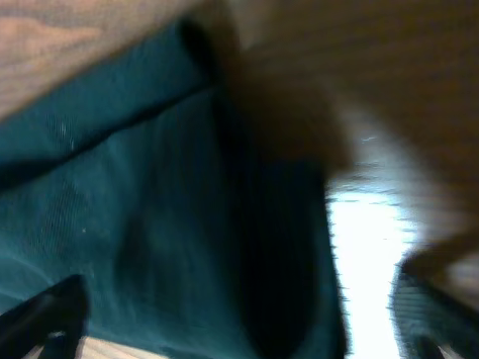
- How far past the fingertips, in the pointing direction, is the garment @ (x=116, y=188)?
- 2.4 cm
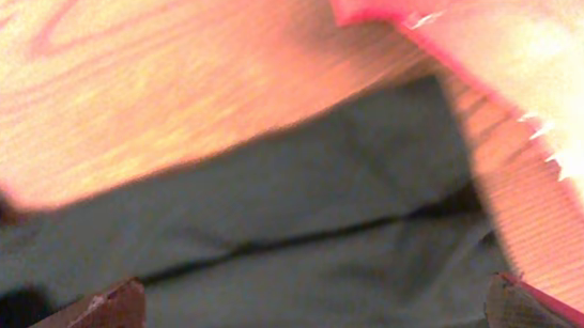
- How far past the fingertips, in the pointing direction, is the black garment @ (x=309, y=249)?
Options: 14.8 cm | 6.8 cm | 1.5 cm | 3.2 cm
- 14.8 cm
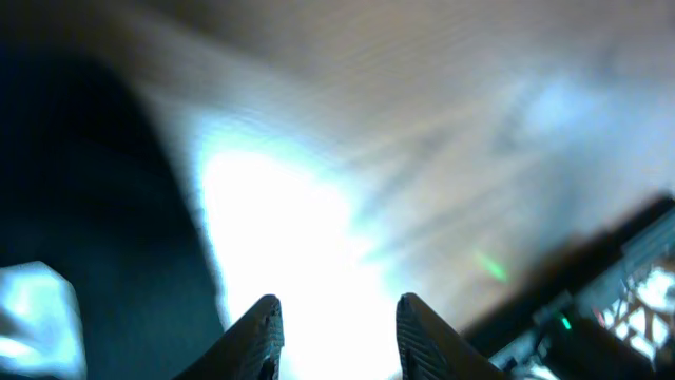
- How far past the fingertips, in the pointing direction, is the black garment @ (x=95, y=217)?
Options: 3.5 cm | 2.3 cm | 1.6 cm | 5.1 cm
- 5.1 cm
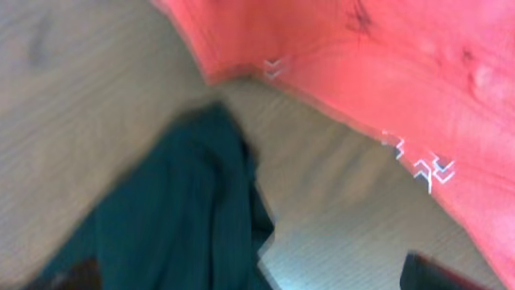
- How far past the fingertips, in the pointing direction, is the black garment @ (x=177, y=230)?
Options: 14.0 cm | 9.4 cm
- 14.0 cm
